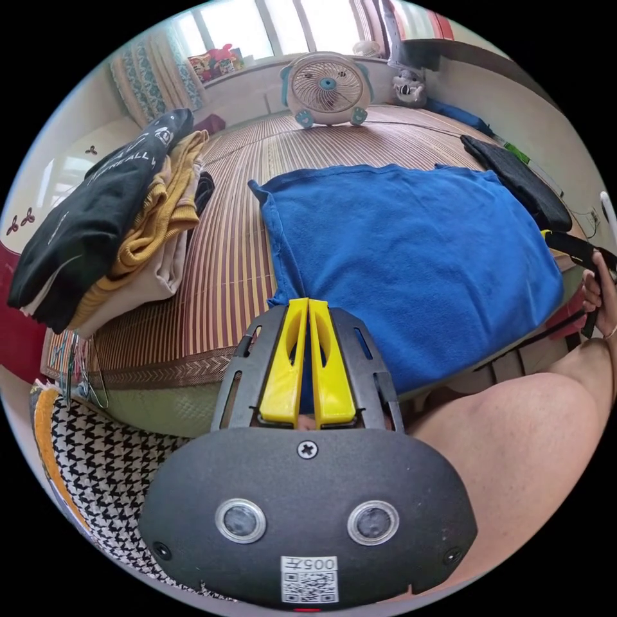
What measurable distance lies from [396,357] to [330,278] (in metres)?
0.100

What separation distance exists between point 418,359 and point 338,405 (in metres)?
0.115

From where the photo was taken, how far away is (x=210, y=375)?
167mm

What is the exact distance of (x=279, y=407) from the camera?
64mm

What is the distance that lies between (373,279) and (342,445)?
16.0 cm

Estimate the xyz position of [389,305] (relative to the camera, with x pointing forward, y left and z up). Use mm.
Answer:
(163, -73, 7)

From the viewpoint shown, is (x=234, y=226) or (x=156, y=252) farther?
(x=234, y=226)

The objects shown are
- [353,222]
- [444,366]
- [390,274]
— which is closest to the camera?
[444,366]

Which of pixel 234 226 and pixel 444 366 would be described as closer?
pixel 444 366

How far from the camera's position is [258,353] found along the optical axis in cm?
8.4

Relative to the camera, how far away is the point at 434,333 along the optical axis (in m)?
0.148

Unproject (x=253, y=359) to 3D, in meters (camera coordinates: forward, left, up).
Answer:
(0.081, 0.028, -0.022)

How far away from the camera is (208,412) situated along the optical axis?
17.9 cm

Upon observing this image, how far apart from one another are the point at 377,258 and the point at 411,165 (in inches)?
11.02

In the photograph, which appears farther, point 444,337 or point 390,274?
point 390,274

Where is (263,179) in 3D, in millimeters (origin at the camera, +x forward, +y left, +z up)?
(288, 97, 258)

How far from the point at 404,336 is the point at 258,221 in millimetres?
240

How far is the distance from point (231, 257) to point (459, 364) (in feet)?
0.950

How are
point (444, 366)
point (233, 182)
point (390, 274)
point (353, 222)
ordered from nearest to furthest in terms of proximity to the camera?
point (444, 366)
point (390, 274)
point (353, 222)
point (233, 182)

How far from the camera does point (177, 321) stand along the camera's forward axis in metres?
0.206

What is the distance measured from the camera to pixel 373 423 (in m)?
0.059

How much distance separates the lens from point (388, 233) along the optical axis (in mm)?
201

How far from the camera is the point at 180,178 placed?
17.1 cm
